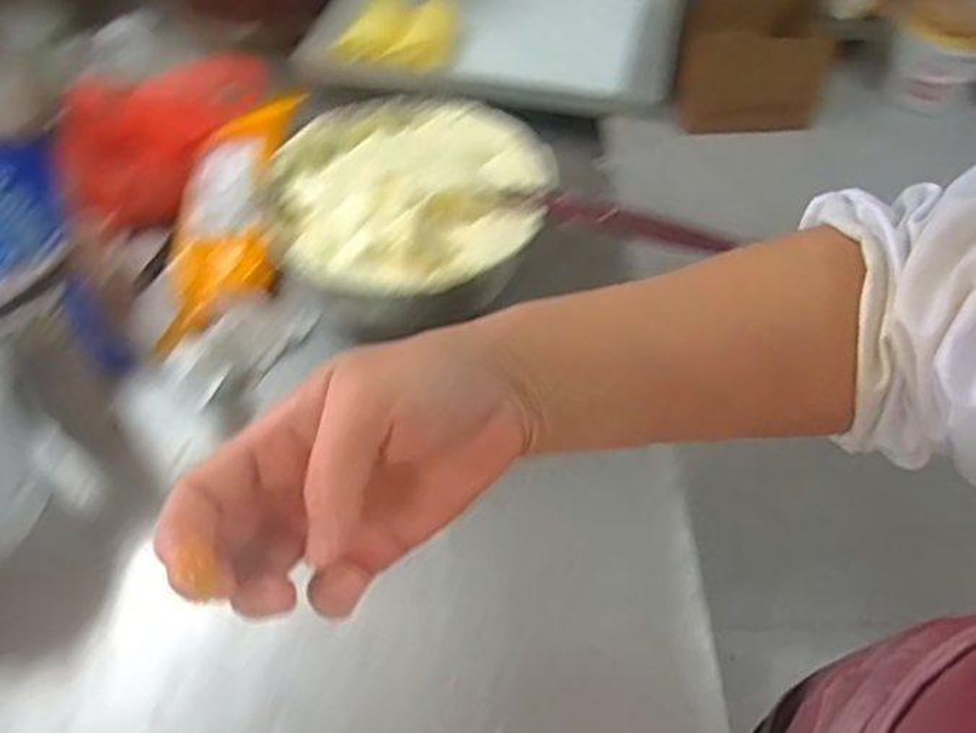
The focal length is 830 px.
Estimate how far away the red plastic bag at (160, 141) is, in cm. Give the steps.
Edges: (65, 97), (265, 97)
Physical span ≈ 21.7 cm
Span in pixels = 265 − 65 = 200 px
Depth = focal length × physical span / span in pixels = 830 × 21.7 / 200 = 90.1 cm
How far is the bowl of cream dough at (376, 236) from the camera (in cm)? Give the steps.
Edges: (262, 182), (558, 182)
Physical span ≈ 29.1 cm
Span in pixels = 558 − 262 = 296 px
Depth = focal length × physical span / span in pixels = 830 × 29.1 / 296 = 81.6 cm
